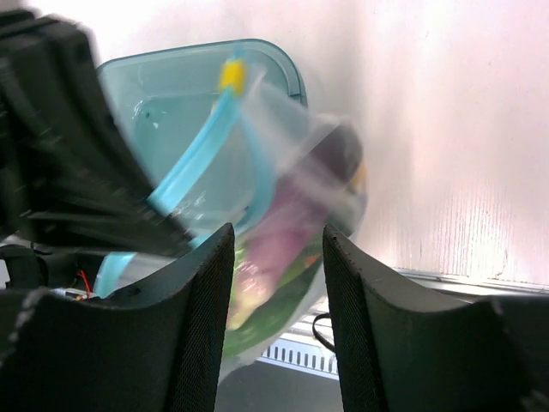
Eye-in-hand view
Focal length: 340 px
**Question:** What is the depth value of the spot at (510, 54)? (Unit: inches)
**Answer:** 15.1 inches

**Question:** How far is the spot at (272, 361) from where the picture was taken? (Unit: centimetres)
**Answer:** 47.0 centimetres

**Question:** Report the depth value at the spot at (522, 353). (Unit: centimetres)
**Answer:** 3.5 centimetres

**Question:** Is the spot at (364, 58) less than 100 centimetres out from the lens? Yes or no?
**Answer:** Yes

